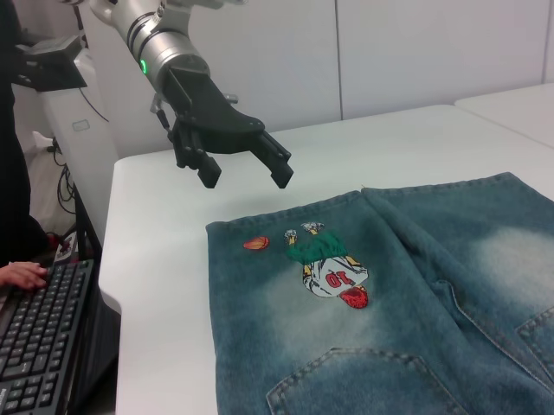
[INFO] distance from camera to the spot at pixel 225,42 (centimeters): 84.9
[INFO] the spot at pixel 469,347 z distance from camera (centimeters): 36.6
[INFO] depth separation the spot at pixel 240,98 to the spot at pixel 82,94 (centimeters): 61.4
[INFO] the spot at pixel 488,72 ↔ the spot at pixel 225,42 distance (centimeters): 48.8
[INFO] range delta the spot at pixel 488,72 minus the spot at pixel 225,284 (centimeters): 48.5
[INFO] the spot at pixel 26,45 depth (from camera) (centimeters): 155.2
